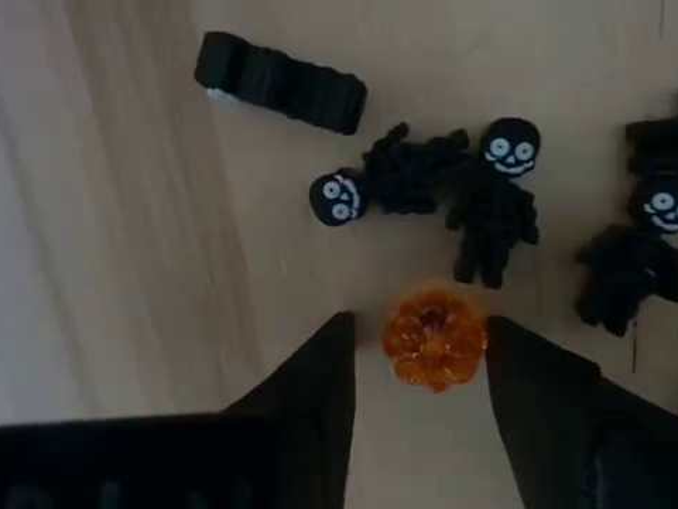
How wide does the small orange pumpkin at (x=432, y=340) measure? Best guess: 22 millimetres.
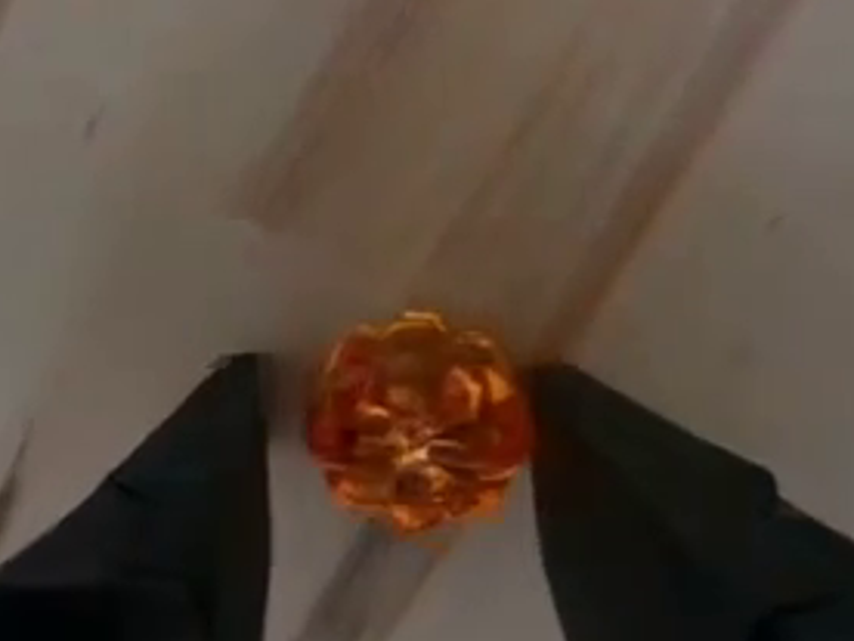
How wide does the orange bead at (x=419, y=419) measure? Best guess: 21 millimetres.
